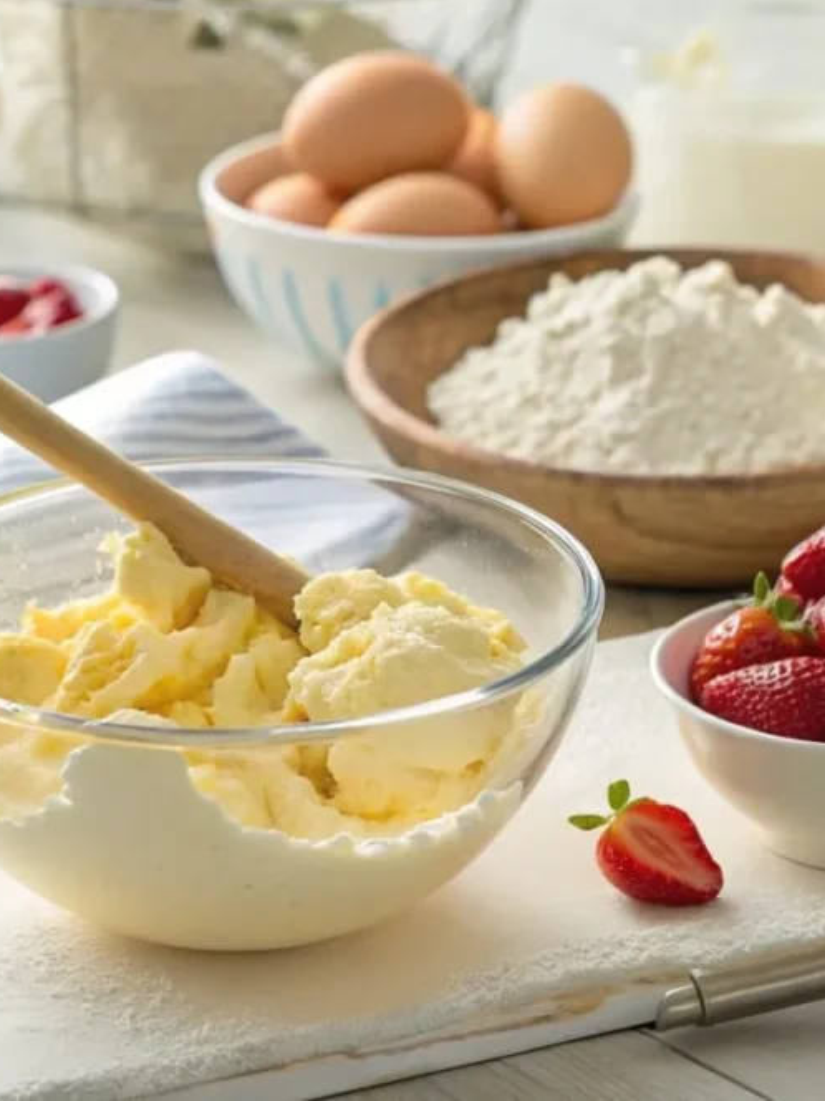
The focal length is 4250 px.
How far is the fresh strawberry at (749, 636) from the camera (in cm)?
103.4
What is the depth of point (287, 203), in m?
1.356
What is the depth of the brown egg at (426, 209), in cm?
133.4
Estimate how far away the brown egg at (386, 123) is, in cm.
134.8
